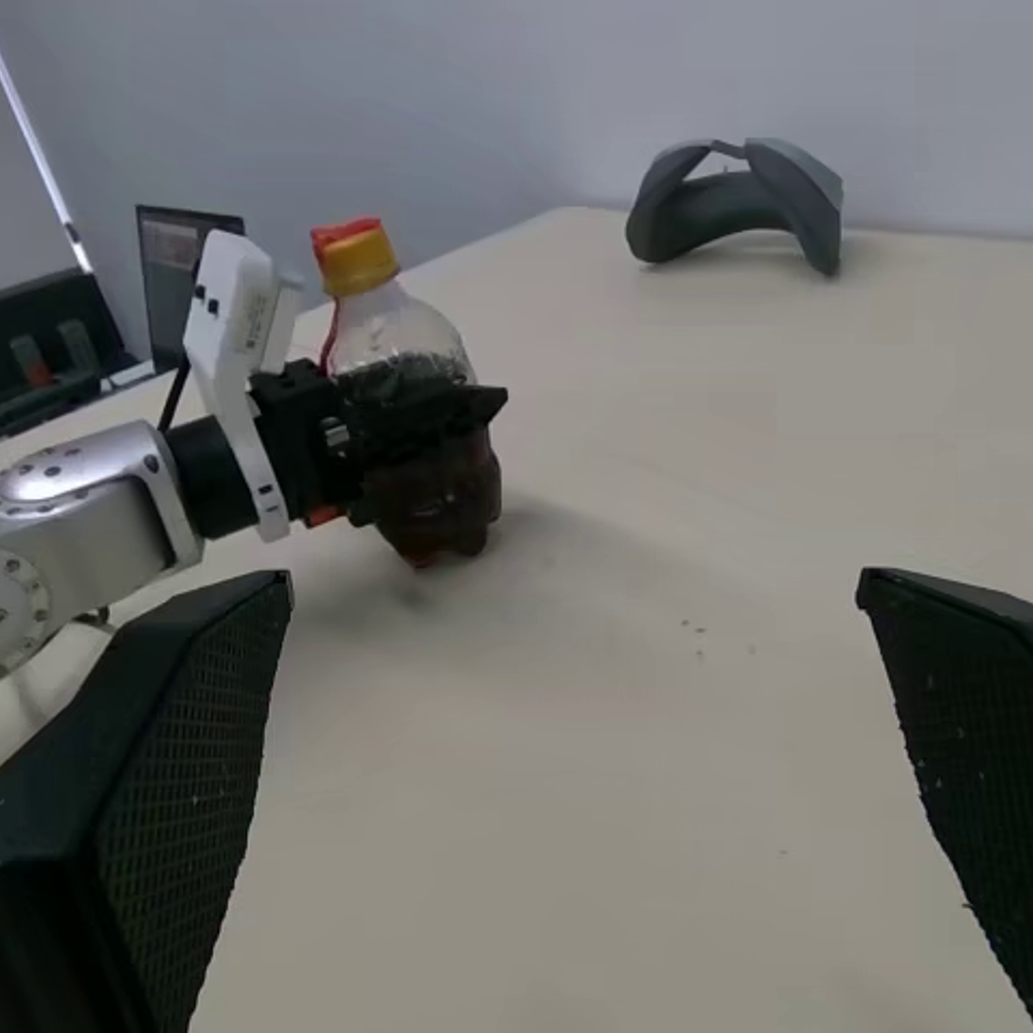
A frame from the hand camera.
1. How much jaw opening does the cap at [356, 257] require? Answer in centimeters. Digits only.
2.9
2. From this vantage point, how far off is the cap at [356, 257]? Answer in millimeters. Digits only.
336
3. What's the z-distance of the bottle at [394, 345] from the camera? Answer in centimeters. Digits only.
34.5
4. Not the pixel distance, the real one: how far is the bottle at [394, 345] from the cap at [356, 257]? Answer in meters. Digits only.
0.037
